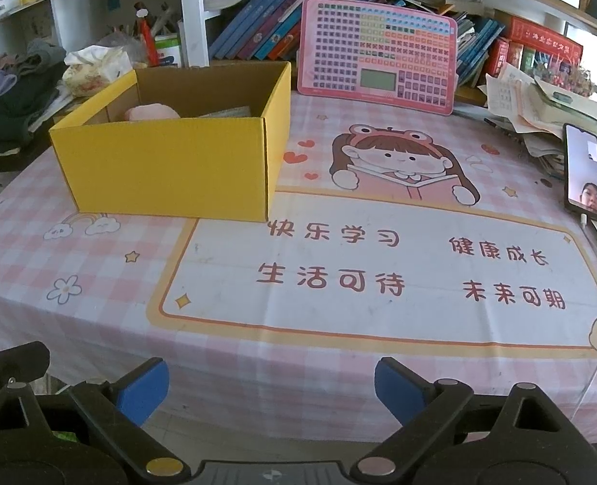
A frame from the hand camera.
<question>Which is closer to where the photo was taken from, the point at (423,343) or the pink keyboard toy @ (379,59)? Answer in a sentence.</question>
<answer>In the comparison between the point at (423,343) and the pink keyboard toy @ (379,59), the closer to the camera is the point at (423,343).</answer>
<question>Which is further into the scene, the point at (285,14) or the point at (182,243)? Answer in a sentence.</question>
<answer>Out of the point at (285,14) and the point at (182,243), the one further from the camera is the point at (285,14).</answer>
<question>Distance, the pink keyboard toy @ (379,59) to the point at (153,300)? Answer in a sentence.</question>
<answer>The estimated distance from the point at (153,300) to the pink keyboard toy @ (379,59) is 24.0 inches.</answer>
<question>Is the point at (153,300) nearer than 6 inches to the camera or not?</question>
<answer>No.</answer>
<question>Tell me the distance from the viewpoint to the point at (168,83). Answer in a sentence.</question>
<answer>Seen from the camera, the point at (168,83) lies at a depth of 18.7 inches.</answer>
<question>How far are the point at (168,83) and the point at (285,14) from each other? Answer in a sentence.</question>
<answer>Going straight from the point at (168,83) to the point at (285,14) covers 14.0 inches.</answer>
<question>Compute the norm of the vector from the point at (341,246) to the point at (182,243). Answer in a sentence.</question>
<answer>Between the point at (341,246) and the point at (182,243), the distance is 6.3 inches.</answer>
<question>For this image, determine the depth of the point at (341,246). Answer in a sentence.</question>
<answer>The distance from the camera to the point at (341,246) is 14.0 inches.</answer>
